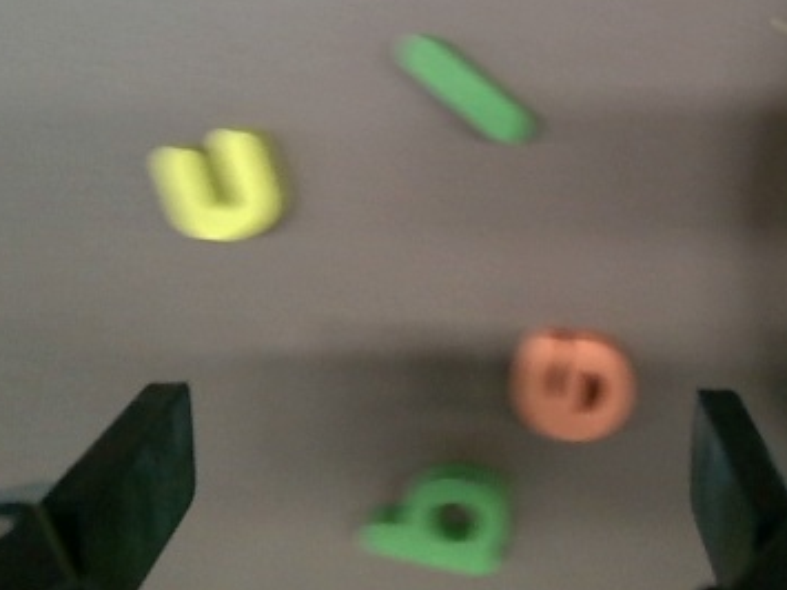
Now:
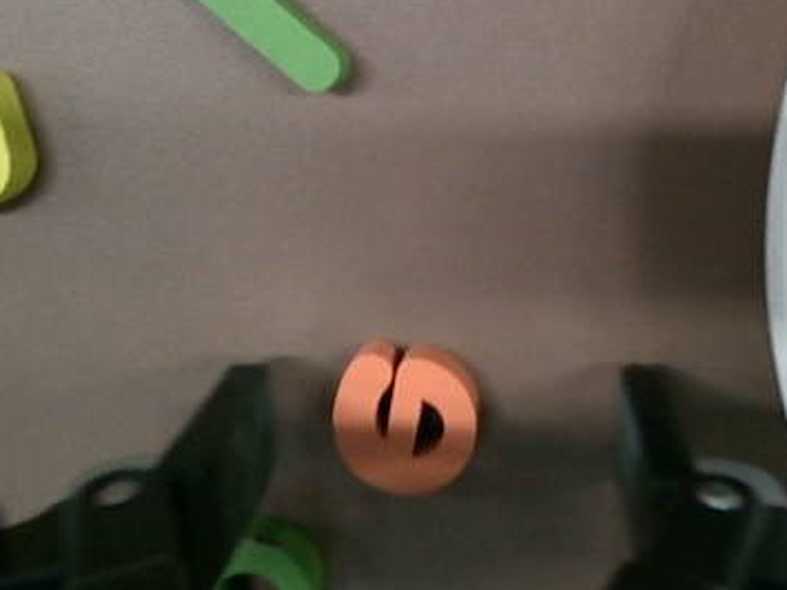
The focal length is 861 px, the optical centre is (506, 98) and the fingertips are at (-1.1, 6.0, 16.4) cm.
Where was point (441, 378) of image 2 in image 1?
[595, 354]
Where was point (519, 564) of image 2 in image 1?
[658, 491]
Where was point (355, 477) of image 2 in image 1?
[529, 430]
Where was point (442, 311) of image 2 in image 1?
[595, 304]
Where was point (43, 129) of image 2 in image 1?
[292, 174]
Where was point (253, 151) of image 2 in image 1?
[455, 187]
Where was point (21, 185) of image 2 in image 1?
[276, 215]
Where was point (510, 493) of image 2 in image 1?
[654, 436]
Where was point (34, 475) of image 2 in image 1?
[285, 433]
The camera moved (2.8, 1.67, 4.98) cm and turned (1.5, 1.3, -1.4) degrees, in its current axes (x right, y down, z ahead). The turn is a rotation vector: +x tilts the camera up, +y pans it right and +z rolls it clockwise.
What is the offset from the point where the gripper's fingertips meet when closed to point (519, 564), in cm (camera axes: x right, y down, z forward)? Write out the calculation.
Same point in image 1: (658, 491)
Lens distortion: small
Without the rotation = (658, 491) rotated by (-1.5, -1.3, 1.4) degrees = (630, 520)
Disparity in x = 630 − 519 = 111 px
Pixels from centre = 630 − 506 = 124 px
Depth = (focal length × move right − pixels from centre × move ahead) / disparity = (861 × 2.8 − 124 × 4.98) / 111 = (2410.8 − 617.52) / 111 = 1793.28 / 111 = 16.2 cm
Right of the camera = (x − centre x) × depth / focal length = (519 − 506) × 16.2 / 861 = 0.2 cm
Down from the camera = (y − centre y) × depth / focal length = (564 − 98) × 16.2 / 861 = 8.8 cm
From the fingertips = (right, down, depth) − fingertips = (0.2, 8.8, 16.2) − (-1.1, 6.0, 16.4) = (1.3, 2.8, -0.2) cm
Is that point where the fingertips would close? no
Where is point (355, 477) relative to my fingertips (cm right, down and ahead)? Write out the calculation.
Same point in image 1: (529, 430)
Lens distortion: small
Without the rotation = (529, 430) rotated by (-1.5, -1.3, 1.4) degrees = (501, 456)
Disparity in x = 501 − 355 = 146 px
Pixels from centre = 501 − 506 = -5 px
Depth = (focal length × move right − pixels from centre × move ahead) / disparity = (861 × 2.8 − (-5) × 4.98) / 146 = (2410.8 − (-24.9)) / 146 = 2435.7 / 146 = 16.7 cm
Right of the camera = (x − centre x) × depth / focal length = (355 − 506) × 16.7 / 861 = -2.9 cm
Down from the camera = (y − centre y) × depth / focal length = (477 − 98) × 16.7 / 861 = 7.4 cm
From the fingertips = (right, down, depth) − fingertips = (-2.9, 7.4, 16.7) − (-1.1, 6.0, 16.4) = (-1.8, 1.4, 0.3) cm
Is that point where the fingertips would close? maybe
